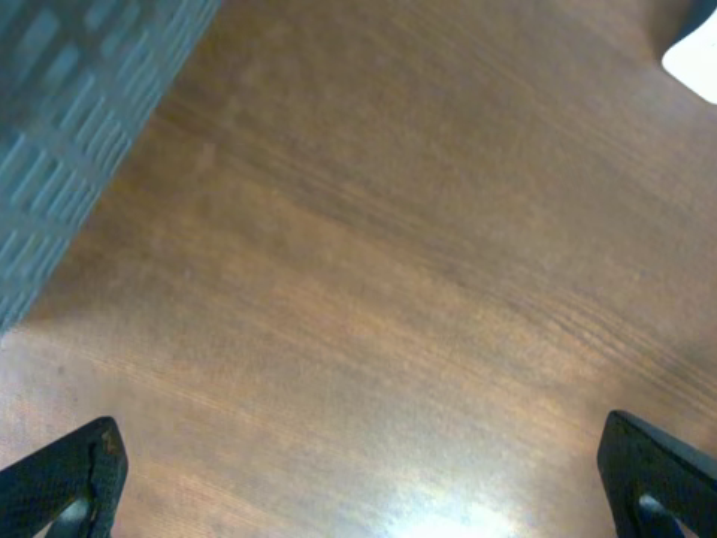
What's the horizontal offset of the grey basket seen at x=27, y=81 from the tool tip in this view (inches)? Answer: left by 4.3
Determine the axial distance between the fingertips and the grey basket. Measure in inches. Just the number. Answer: 3.8
Please report the up or down distance, in the wrist camera image, between the gripper's pointing line and the grey basket. Measure in inches. Answer: up by 2.3
